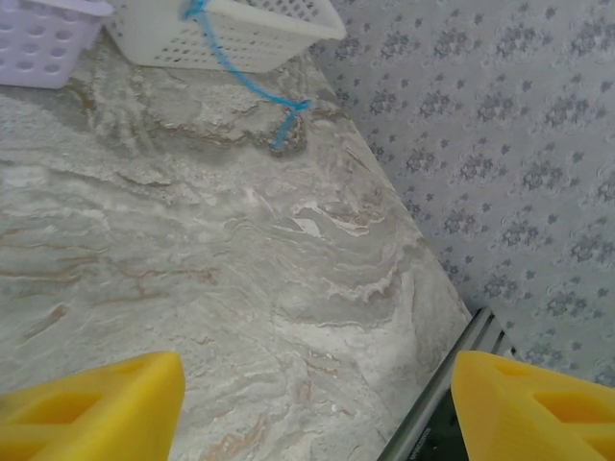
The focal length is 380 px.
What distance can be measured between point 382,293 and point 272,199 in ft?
0.526

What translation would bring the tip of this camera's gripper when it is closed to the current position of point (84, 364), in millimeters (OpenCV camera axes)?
(-124, 37, 108)

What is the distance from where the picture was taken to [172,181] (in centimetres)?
29.8

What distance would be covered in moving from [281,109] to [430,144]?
260 millimetres

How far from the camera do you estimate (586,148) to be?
47.7cm

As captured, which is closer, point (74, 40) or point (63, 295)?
point (63, 295)

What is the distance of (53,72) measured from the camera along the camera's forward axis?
24.9 cm

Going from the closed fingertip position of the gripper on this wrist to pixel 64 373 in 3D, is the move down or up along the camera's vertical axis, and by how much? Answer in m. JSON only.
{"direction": "down", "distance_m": 0.038}

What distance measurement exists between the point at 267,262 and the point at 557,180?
42.0 centimetres

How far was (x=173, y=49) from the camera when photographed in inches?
12.61

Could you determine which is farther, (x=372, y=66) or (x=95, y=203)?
(x=372, y=66)

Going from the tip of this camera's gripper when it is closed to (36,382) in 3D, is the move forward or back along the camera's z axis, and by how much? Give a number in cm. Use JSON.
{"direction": "forward", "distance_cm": 9.1}

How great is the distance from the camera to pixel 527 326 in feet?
1.842

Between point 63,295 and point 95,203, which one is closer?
point 63,295

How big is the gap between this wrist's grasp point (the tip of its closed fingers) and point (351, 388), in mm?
247

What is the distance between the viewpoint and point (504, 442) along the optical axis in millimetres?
70

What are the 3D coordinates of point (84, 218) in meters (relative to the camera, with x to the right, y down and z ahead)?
(-0.145, -0.008, 0.238)

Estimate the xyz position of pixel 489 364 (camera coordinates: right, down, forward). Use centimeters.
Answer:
(3.8, 2.9, 8.0)

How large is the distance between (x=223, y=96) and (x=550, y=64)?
0.417m

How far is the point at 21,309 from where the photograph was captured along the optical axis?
7.63 inches

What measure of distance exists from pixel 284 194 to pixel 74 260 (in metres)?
0.206

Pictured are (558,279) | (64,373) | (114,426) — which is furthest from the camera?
(558,279)

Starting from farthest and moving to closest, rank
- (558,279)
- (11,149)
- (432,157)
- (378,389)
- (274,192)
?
(432,157) → (558,279) → (274,192) → (378,389) → (11,149)

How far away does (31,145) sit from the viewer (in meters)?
0.237

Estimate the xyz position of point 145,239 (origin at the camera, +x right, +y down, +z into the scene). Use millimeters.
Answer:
(-115, 6, 259)

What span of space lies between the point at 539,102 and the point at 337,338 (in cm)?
41.9

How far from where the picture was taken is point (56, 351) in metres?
0.195
